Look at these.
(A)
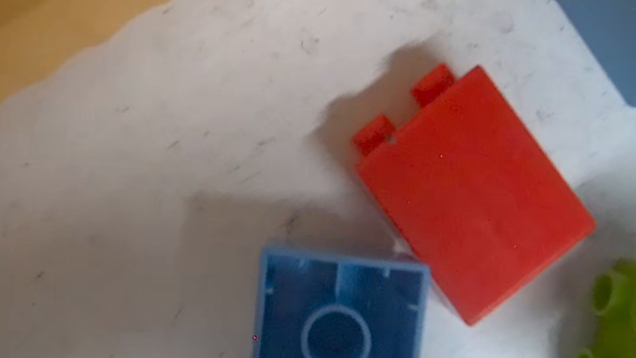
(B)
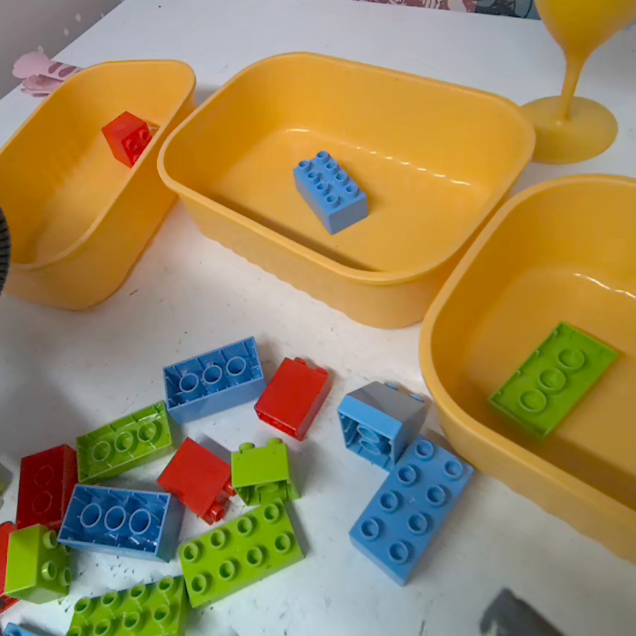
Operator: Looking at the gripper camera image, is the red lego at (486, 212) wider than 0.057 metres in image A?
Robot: No
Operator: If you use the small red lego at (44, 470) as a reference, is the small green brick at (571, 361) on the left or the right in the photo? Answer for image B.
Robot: Right
